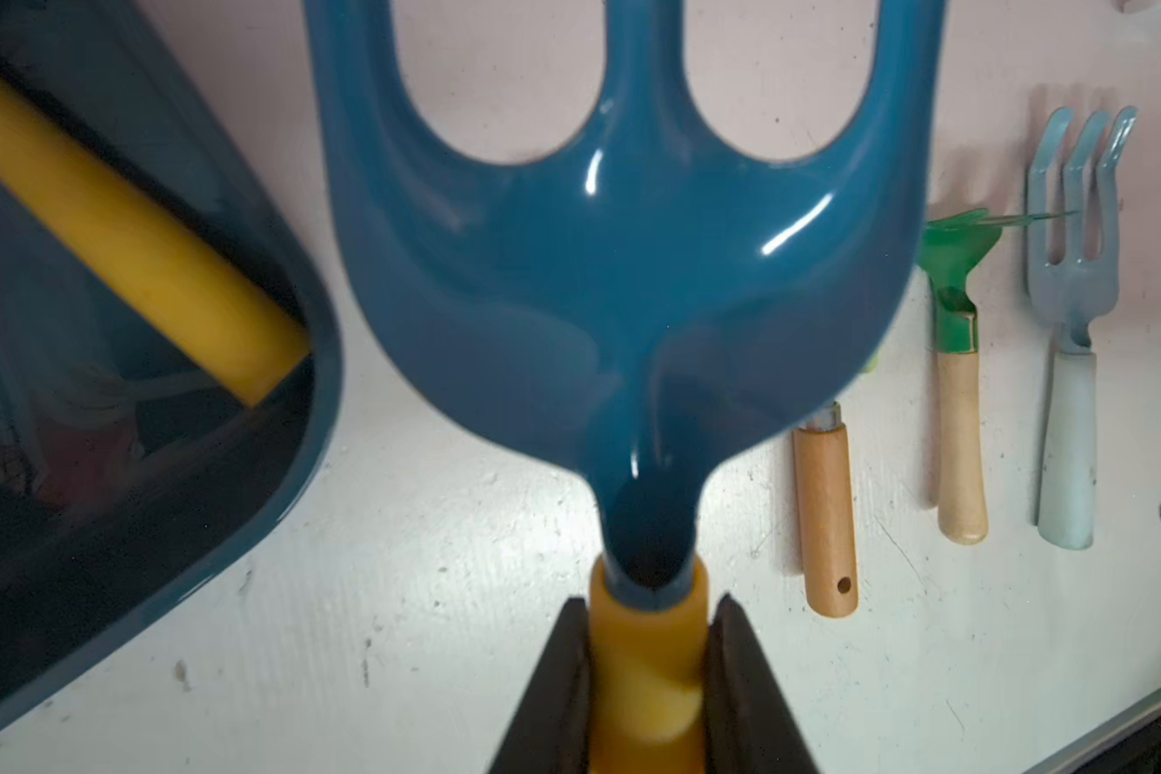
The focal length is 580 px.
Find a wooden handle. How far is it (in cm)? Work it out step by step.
Location: (964, 517)
Opposite edges: (960, 353), (963, 543)
Size in the image = √((963 − 960)² + (543 − 353)²) = 190 px
Physical size ≈ 8.8 cm
Depth = focal length × physical size ÷ size in the image = 580 × 8.8 ÷ 190 = 26.9 cm
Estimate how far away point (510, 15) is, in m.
0.202
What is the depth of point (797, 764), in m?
0.063
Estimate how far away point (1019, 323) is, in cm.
30.9
